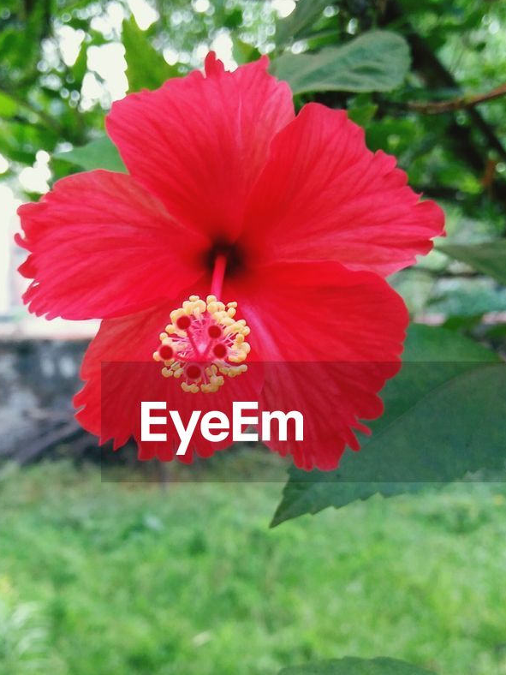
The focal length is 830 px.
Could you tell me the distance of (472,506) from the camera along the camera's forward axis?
10.1ft

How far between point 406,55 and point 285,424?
144mm

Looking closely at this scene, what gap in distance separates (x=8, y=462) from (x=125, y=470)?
0.56m

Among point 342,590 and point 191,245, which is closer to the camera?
point 191,245

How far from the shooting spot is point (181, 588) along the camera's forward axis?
7.61 ft

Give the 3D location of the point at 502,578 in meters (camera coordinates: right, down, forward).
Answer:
(0.70, 0.68, 2.31)

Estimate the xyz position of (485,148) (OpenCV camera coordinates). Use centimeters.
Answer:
(16, -13, 61)

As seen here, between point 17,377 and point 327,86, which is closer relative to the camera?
point 327,86

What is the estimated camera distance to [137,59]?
0.95ft

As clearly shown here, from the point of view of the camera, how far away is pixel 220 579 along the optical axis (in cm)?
239

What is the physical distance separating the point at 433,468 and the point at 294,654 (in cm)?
178

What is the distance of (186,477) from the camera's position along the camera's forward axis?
12.7ft

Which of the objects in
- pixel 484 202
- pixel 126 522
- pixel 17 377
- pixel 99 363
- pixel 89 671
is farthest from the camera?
pixel 17 377

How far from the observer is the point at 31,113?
48cm

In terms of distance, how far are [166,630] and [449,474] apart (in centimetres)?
191

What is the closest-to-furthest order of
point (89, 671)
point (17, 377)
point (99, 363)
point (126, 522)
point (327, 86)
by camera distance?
point (99, 363)
point (327, 86)
point (89, 671)
point (126, 522)
point (17, 377)

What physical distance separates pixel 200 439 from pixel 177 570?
2.35 metres

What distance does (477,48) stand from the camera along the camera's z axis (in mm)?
707

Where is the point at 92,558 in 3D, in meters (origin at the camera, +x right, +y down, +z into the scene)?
(-0.51, 0.71, 2.59)

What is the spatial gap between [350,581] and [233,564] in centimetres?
38

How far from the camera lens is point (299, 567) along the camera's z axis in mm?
2461

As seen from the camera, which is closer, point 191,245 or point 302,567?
point 191,245

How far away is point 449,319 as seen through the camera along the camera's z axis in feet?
1.52
